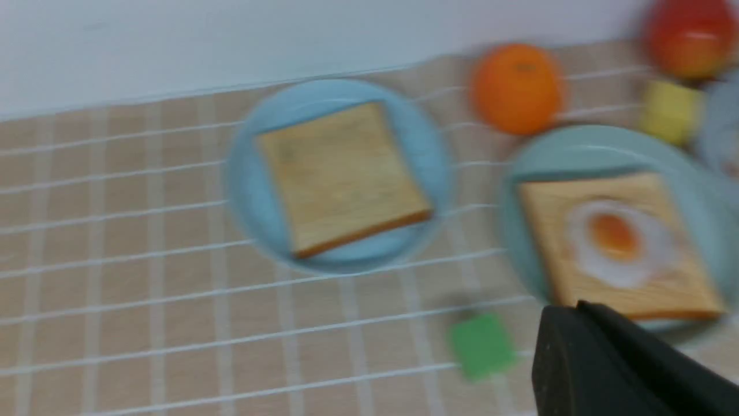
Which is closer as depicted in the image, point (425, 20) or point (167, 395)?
point (167, 395)

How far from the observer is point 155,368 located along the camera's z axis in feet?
1.25

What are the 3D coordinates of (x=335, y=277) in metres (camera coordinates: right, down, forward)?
(-0.029, 0.049, 0.411)

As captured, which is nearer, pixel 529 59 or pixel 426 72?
pixel 529 59

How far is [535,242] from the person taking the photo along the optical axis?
41.2 centimetres

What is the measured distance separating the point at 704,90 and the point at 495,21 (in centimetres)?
20.0

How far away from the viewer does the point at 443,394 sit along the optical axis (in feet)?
1.22

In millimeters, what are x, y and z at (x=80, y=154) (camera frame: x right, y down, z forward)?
(-258, -53, 463)

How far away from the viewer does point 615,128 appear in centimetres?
45.0

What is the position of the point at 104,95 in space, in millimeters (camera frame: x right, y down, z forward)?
(-244, -109, 478)

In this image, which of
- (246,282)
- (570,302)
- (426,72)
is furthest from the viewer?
(426,72)

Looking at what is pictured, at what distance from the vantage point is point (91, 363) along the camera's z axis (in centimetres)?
38.4

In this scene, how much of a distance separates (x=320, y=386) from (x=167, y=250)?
166mm

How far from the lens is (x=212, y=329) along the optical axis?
1.293 feet

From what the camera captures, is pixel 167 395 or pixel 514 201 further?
pixel 514 201

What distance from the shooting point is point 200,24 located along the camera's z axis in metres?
0.42

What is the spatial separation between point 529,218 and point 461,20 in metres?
0.19

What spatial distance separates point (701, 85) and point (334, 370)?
0.42 meters

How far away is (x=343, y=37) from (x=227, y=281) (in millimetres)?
232

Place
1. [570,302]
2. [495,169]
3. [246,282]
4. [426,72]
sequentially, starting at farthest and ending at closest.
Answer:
[426,72] → [495,169] → [246,282] → [570,302]

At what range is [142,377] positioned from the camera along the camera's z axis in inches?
14.93

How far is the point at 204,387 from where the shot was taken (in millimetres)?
376

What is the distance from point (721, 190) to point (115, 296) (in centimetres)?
49.3
